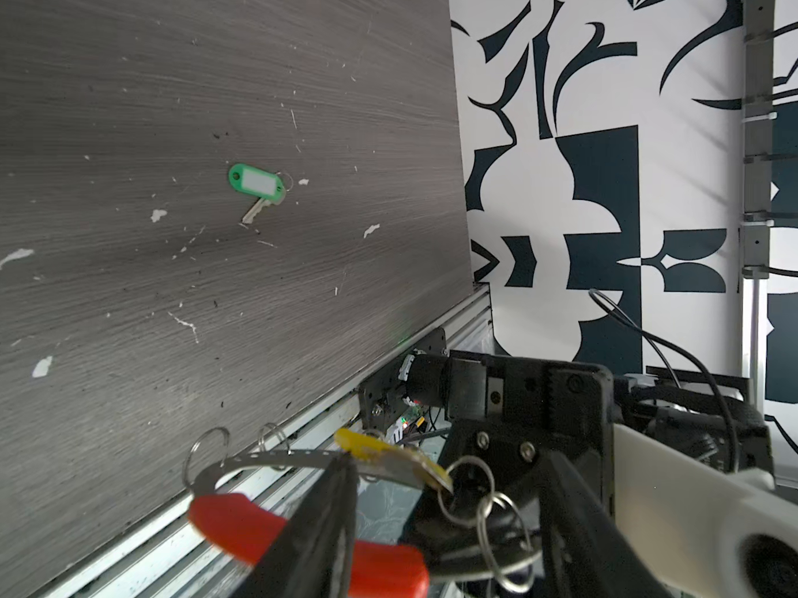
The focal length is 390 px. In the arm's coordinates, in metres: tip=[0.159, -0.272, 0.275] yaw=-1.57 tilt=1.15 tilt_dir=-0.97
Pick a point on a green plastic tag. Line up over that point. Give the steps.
Green plastic tag: at (258, 190)
Spot straight below the gripper: (25, 373)
Offset right in the image ~ 0.134 m
Offset up in the image ~ 0.126 m
Image right, in the arm's axes = (cos(yaw), sin(yaw)) = (cos(-1.57), sin(-1.57)) = (0.001, -1.000)
Image up, in the arm's axes = (-sin(yaw), cos(yaw)) = (1.000, 0.001)
Move = offset right * image right + offset up * image up = 0.134 * (0.001, -1.000) + 0.126 * (1.000, 0.001) = (0.126, -0.134) m
Target = tip + move = (0.159, -0.272) + (0.126, -0.134) = (0.285, -0.406) m
Distance to move = sqrt(0.126**2 + (-0.134)**2) = 0.184 m
Lined up before moving (within 0.02 m)? 0.184 >= 0.02, so no
